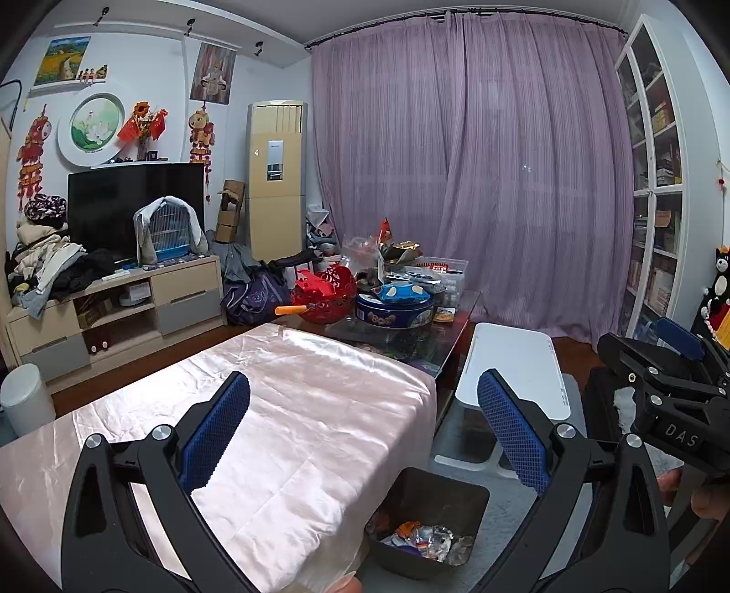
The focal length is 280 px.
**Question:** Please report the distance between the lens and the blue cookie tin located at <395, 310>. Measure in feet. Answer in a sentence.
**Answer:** The picture puts the blue cookie tin located at <395, 310> at a depth of 2.6 ft.

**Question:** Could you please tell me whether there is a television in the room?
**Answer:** Yes, there is.

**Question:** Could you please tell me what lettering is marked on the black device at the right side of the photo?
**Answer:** The black device is marked with the letters "DAS".

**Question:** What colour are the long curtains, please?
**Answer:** The long curtains are a light purple.

